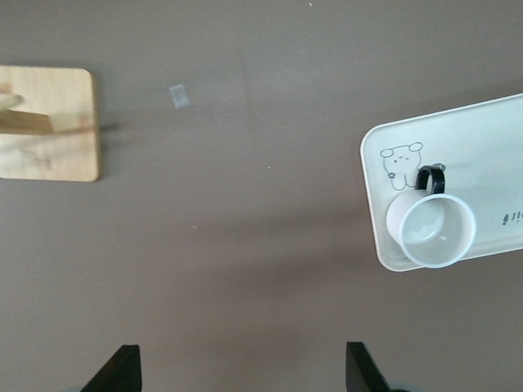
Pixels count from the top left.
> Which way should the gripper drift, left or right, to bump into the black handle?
Right
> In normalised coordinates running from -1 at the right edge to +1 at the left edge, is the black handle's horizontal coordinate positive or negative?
Negative
